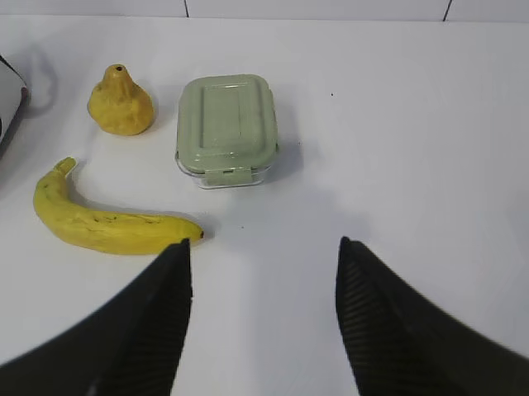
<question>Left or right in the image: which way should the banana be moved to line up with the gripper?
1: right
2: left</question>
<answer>1</answer>
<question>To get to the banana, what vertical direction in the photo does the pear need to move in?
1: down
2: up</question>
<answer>1</answer>
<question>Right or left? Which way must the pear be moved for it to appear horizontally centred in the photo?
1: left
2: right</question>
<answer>2</answer>
